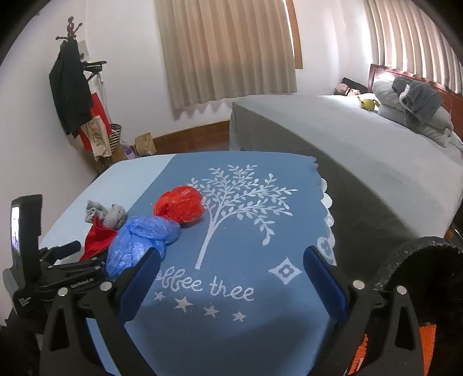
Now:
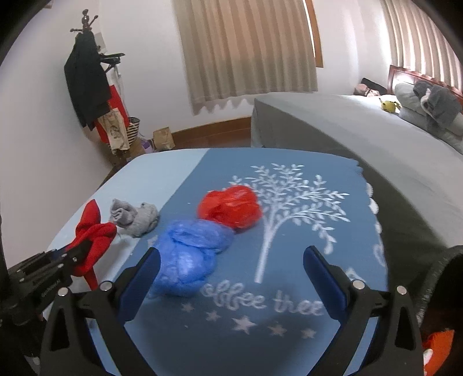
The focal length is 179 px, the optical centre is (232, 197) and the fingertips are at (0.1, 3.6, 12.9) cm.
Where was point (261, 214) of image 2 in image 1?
[205, 210]
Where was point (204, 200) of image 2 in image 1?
[158, 200]
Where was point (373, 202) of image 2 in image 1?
[326, 196]
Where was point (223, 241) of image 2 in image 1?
[170, 234]
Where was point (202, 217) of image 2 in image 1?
[155, 214]
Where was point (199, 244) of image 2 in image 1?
[150, 236]
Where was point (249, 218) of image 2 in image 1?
[192, 214]
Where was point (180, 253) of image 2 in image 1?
[135, 243]
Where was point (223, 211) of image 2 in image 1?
[170, 208]
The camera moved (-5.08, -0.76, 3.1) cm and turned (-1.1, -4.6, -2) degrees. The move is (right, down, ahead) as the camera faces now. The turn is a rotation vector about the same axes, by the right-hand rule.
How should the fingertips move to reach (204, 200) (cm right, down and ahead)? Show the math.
In image 1: (158, 200)
Lens distortion: too large to triangulate
Estimated depth ≈ 21.4 cm
Right of the camera = (x - centre x) · depth / focal length = (204 - 232) · 21.4 / 179 = -3.3 cm
Down from the camera = (y - centre y) · depth / focal length = (200 - 197) · 21.4 / 179 = 0.4 cm
Offset = (right, down, depth) - fingertips = (-3.3, 0.4, 21.4) - (0.1, 3.6, 12.9) = (-3.4, -3.2, 8.5) cm
Would the fingertips close on that exact spot? no
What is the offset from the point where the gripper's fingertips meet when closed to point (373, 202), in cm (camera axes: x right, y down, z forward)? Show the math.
In image 1: (326, 196)
Lens distortion: too large to triangulate
Estimated depth ≈ 22.2 cm
Right of the camera ≈ 22.8 cm
Down from the camera ≈ 0.8 cm
Offset = (right, down, depth) - fingertips = (22.8, 0.8, 22.2) - (0.1, 3.6, 12.9) = (22.7, -2.8, 9.3) cm
Would the fingertips close on that exact spot? no
